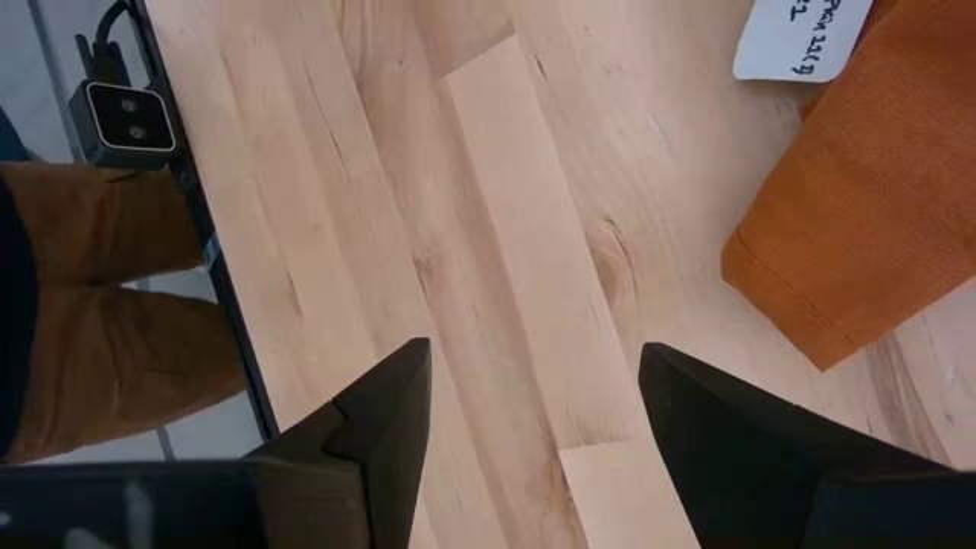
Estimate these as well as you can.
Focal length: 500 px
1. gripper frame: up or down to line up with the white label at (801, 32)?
up
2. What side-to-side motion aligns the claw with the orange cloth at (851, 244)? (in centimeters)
10.4 right
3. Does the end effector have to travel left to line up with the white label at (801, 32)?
no
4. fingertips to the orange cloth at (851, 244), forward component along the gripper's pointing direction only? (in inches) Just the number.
2.0
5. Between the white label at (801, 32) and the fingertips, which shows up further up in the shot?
the white label at (801, 32)
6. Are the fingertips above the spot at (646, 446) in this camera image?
yes
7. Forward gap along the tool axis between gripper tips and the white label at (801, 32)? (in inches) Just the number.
3.4
